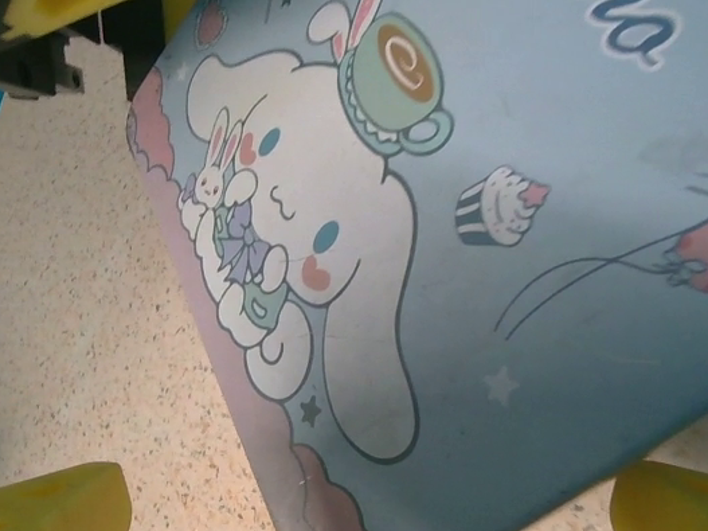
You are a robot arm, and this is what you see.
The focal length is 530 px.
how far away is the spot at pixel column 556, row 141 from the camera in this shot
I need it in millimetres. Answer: 86mm.
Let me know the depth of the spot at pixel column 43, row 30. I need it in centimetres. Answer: 10.7cm.
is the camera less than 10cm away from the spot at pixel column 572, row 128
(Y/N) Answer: Y.
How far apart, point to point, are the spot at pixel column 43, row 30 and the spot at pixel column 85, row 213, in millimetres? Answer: 282mm.
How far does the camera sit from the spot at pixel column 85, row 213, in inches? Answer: 14.2in.
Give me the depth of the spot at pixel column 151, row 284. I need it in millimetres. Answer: 291mm.
